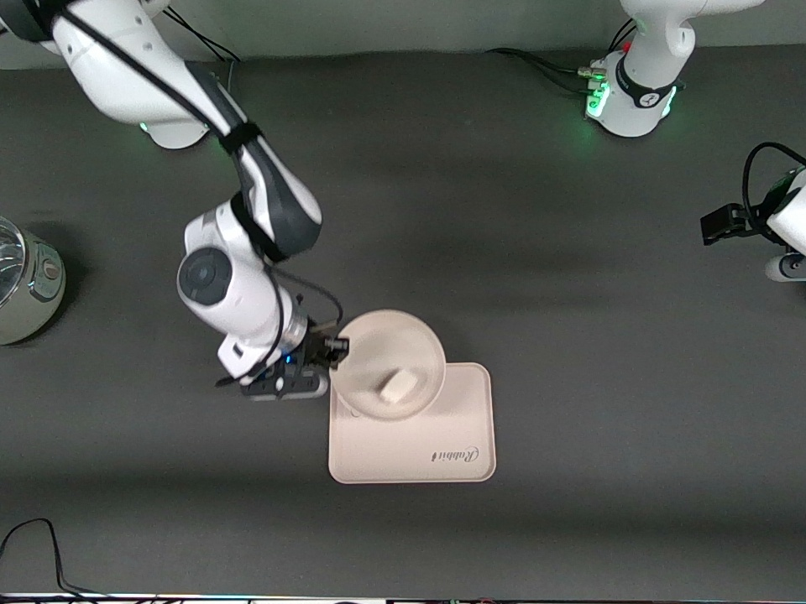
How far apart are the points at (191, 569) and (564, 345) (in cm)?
79.4
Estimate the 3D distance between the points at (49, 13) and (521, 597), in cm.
105.5
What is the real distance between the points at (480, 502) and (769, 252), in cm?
77.6
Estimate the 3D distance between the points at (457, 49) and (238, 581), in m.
1.237
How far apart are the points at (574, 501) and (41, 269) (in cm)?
109.0
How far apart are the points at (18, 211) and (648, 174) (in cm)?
140.3
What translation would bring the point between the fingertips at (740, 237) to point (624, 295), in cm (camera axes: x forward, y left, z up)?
36.4, 0.0, -7.3
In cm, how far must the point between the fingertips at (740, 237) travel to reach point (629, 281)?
37.8
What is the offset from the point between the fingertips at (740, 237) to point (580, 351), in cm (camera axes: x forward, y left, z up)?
33.0, 9.9, -18.1
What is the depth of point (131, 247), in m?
1.185
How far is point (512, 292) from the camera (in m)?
1.110
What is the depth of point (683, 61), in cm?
103.9
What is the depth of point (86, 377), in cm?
108.8
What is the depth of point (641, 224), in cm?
115.0
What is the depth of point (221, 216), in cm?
66.5
